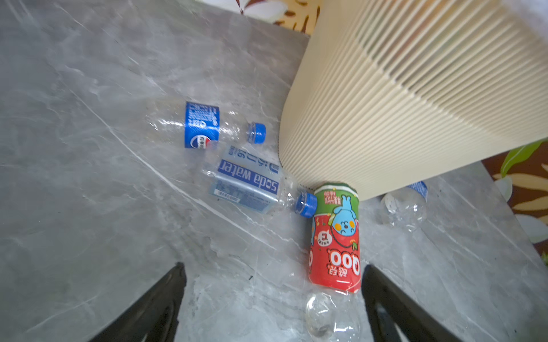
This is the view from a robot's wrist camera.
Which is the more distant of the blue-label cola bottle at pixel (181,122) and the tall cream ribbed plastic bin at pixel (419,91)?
The blue-label cola bottle.
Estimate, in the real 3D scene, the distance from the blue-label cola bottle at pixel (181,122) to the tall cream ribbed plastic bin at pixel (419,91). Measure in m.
Roughly 0.236m in a straight line.
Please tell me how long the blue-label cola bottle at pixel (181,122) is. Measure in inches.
I'd guess 6.1in.
